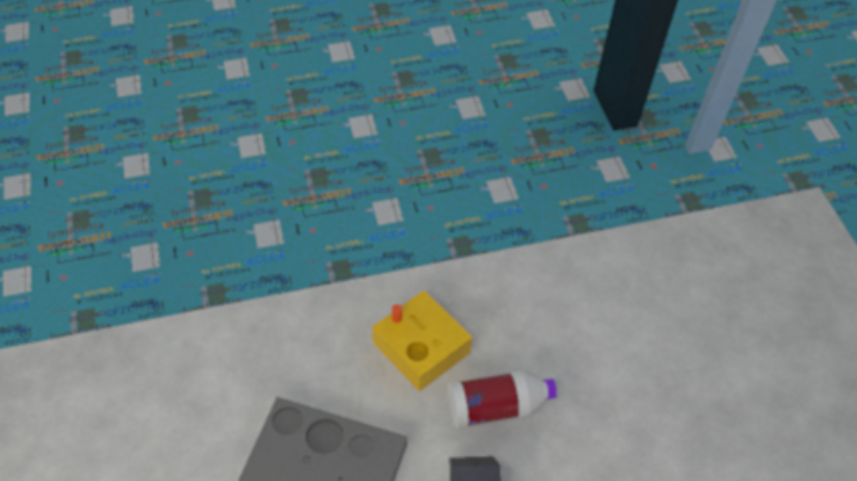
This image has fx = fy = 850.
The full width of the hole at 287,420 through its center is 4.4 cm.
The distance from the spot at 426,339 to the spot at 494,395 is 13.8 cm.
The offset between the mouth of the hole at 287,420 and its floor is 1.0 cm.
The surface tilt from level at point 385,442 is 0 deg.
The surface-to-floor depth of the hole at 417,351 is 2.7 cm.
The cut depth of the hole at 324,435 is 1.5 cm.
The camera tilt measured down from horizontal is 53 deg.
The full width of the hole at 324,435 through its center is 5.4 cm.
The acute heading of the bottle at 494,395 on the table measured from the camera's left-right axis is 11 deg.
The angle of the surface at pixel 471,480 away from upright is 59 deg.
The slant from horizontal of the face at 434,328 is 1 deg.
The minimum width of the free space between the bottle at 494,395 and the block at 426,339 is 3.1 cm.
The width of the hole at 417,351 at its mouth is 3.4 cm.
